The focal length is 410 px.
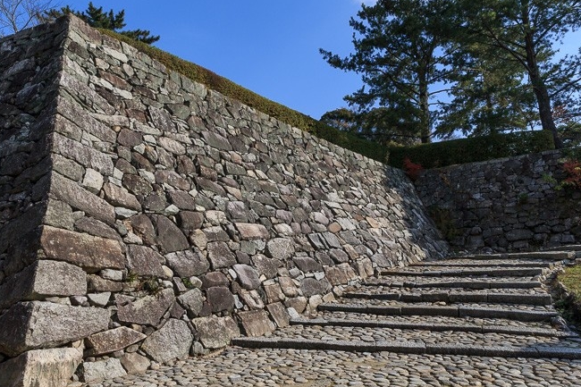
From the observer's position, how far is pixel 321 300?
6475 mm

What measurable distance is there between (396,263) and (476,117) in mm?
7513

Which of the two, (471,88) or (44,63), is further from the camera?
(471,88)

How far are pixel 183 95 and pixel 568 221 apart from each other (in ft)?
32.3

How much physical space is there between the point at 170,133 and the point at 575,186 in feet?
33.4

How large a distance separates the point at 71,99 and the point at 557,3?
15.4 m

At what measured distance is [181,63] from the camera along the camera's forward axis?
282 inches

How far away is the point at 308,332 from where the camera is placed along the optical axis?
512cm

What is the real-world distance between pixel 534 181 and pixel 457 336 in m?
8.42

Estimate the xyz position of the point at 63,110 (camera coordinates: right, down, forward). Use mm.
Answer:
(-2636, -962, 4632)

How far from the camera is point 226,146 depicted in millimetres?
6892

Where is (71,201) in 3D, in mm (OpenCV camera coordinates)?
(-2241, 82, 4102)

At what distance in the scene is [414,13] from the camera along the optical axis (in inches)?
629

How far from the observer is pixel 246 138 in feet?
24.7

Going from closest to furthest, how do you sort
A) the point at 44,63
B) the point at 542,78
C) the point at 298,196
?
the point at 44,63 < the point at 298,196 < the point at 542,78

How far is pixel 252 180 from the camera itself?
6.92 metres

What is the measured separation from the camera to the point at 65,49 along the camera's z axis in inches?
203

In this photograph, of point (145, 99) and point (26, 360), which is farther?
point (145, 99)

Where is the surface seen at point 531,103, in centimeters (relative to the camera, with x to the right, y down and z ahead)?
(826, -311, 1425)

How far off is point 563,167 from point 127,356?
11648 millimetres

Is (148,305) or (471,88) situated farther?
(471,88)

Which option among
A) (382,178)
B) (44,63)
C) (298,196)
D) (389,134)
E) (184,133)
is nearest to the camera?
(44,63)

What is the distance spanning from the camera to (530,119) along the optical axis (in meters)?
16.8
